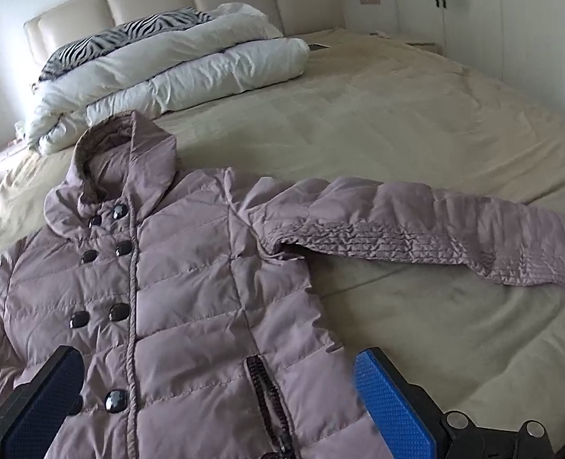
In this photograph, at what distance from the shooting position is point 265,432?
22.3 cm

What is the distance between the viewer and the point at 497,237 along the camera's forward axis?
33.2 centimetres

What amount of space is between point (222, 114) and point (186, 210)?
461mm

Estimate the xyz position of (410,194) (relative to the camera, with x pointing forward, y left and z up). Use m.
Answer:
(0.384, -0.161, 0.045)

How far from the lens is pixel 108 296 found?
13.66 inches

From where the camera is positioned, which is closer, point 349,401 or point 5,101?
point 349,401

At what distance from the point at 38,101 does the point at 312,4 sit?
1.582 metres

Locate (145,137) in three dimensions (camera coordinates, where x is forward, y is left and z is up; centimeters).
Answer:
(55.4, 24.8, 17.7)

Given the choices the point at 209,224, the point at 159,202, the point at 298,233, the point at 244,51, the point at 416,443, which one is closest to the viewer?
the point at 416,443

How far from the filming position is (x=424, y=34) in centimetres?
180.0

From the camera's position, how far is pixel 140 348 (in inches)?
11.25

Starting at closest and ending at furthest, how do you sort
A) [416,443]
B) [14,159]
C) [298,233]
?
[416,443] → [298,233] → [14,159]

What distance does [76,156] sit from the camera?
1.741ft

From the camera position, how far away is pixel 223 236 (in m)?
0.397

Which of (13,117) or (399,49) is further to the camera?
(13,117)

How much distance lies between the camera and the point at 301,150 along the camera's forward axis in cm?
59.6

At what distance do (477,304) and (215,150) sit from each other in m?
0.551

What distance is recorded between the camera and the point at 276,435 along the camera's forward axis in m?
0.221

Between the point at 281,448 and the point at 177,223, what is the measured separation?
32.0cm

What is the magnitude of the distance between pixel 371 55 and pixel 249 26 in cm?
50.2

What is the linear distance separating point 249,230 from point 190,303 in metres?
0.118

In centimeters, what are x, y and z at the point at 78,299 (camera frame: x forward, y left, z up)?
(34.1, 25.1, -8.5)

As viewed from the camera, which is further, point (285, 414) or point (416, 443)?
point (285, 414)
